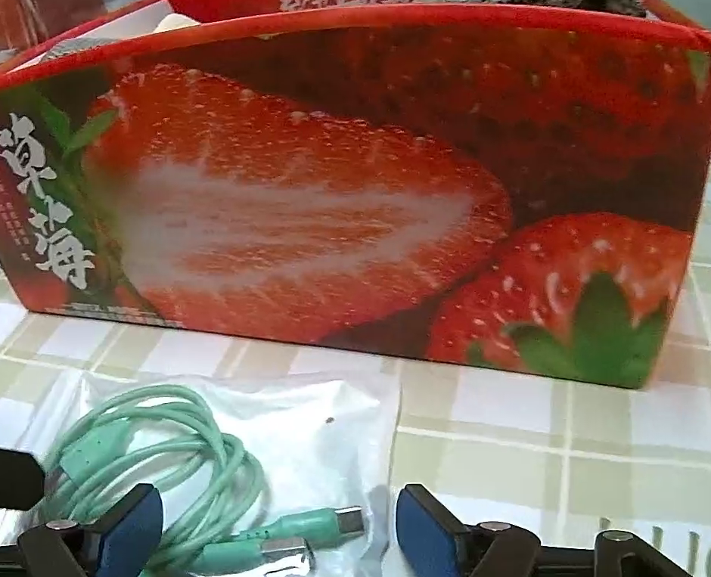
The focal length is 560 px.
Given point x=180, y=410 and point x=204, y=361, return the one closer to the camera.
A) point x=180, y=410
B) point x=204, y=361
=> A
How far from the camera would you say point x=526, y=336 is?
A) 29.0 cm
B) 19.2 cm
=> B
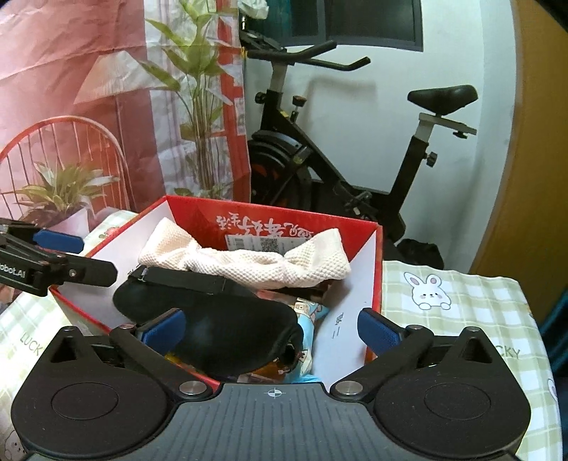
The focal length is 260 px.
Given point x=369, y=224 and point x=71, y=109, return the one closer to the camera.
A) point x=71, y=109
B) point x=369, y=224
=> B
How far from the camera would you say point x=137, y=280 is?
A) 29.1 cm
B) 13.9 cm
=> A
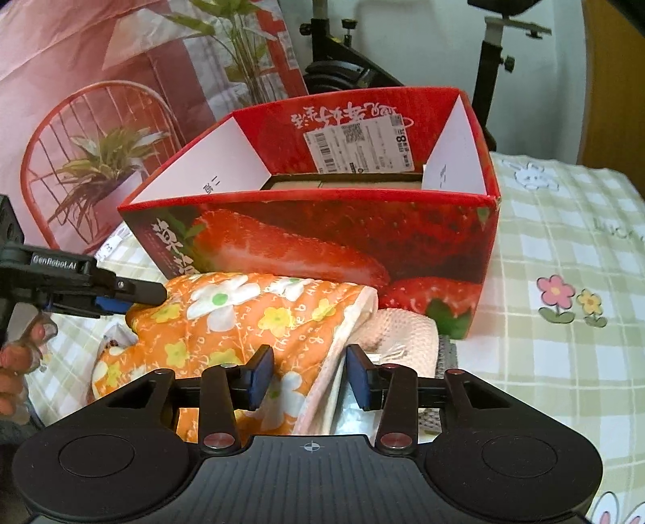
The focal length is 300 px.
How far from the camera would you say point x=317, y=279 is?
A) 21.1 cm
B) 10.2 cm
=> A
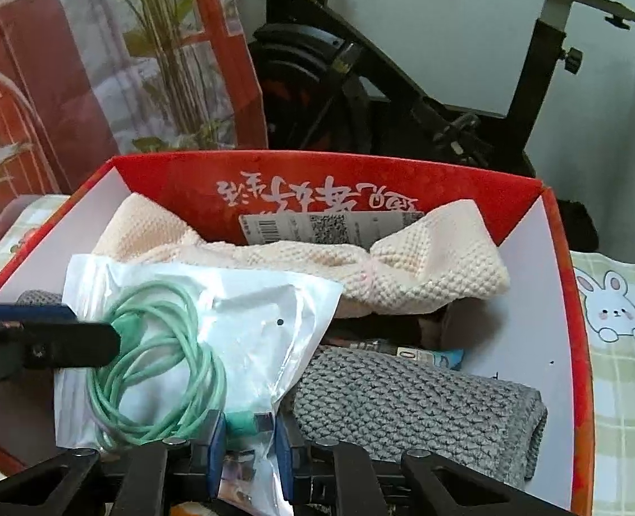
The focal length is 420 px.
How far from the camera would you say point x=49, y=137 is?
A) 54.9 cm
B) 26.3 cm
C) 12.6 cm
D) 114.6 cm
=> A
